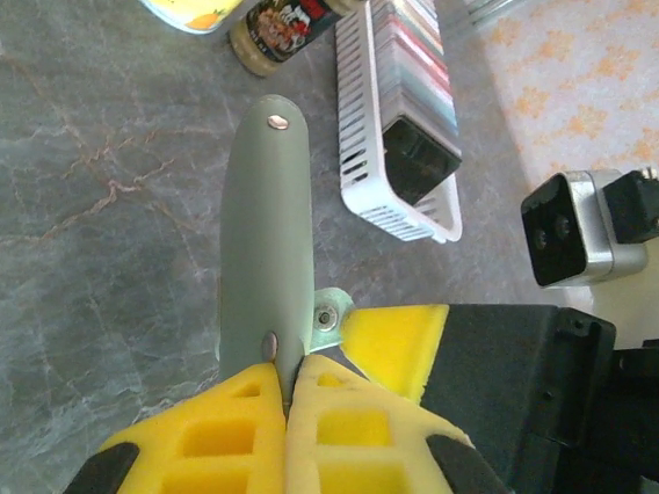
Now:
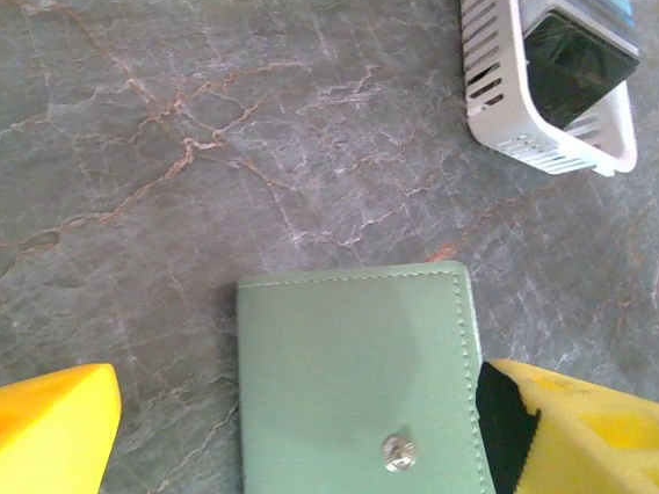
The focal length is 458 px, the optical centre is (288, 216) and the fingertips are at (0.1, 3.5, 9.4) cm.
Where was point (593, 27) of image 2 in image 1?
[430, 131]
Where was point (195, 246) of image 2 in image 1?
[112, 272]
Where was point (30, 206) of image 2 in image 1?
out of view
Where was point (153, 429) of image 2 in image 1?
[62, 434]
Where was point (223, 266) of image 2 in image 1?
[135, 291]
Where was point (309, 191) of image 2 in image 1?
[211, 236]
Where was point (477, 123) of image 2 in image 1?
[347, 194]
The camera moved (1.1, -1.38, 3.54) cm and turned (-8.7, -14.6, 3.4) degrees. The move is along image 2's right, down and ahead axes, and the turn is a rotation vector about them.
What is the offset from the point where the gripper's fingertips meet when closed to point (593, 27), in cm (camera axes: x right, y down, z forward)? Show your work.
Match in image 1: (430, 131)
Lens distortion: small, but the parallax is too slight for a reliable depth
Estimated depth ≈ 23.5 cm
Right of the camera ≈ 15.8 cm
Down from the camera ≈ -9.9 cm
Offset = (right, down, depth) − fingertips = (15.8, -9.9, 23.5) − (0.1, 3.5, 9.4) = (15.7, -13.4, 14.1) cm
If I closed now, would that point be between the fingertips? no
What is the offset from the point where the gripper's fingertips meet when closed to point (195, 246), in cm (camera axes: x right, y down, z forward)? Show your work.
Match in image 1: (112, 272)
Lens distortion: small
Corrected for the turn = (112, 272) rotated by (8.7, 14.6, -3.4) degrees = (239, 207)
Disparity in x = 239 − 195 = 44 px
Pixels from centre = 239 − 288 = -49 px
Depth = (focal length × move right − pixels from centre × move ahead) ÷ disparity = (458 × 1.1 − (-49) × 3.54) ÷ 44 = (503.8 − (-173.46)) ÷ 44 = 677.26 ÷ 44 = 15.4 cm
Right of the camera = (x − centre x) × depth ÷ focal length = (195 − 288) × 15.4 ÷ 458 = -3.1 cm
Down from the camera = (y − centre y) × depth ÷ focal length = (246 − 216) × 15.4 ÷ 458 = 1.0 cm
Offset = (right, down, depth) − fingertips = (-3.1, 1.0, 15.4) − (0.1, 3.5, 9.4) = (-3.2, -2.5, 6.0) cm
If I closed now, would that point be between the fingertips? no
